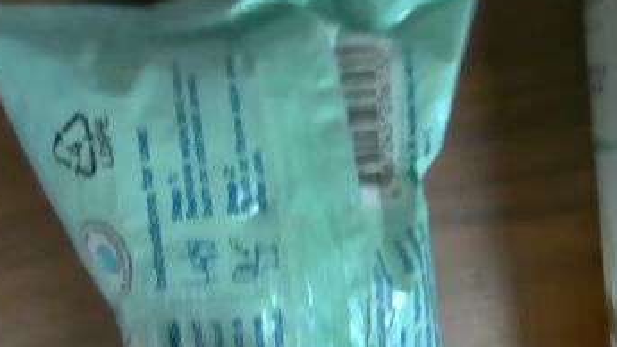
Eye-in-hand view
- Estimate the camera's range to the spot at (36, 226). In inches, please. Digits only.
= 4.5
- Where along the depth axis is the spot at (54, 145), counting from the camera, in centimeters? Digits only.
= 8.8
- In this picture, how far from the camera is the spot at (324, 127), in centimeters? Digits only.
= 9.0
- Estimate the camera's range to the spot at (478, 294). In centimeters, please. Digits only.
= 13.7
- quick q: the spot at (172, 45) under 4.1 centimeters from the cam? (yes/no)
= No
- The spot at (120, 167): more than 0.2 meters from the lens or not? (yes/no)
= No
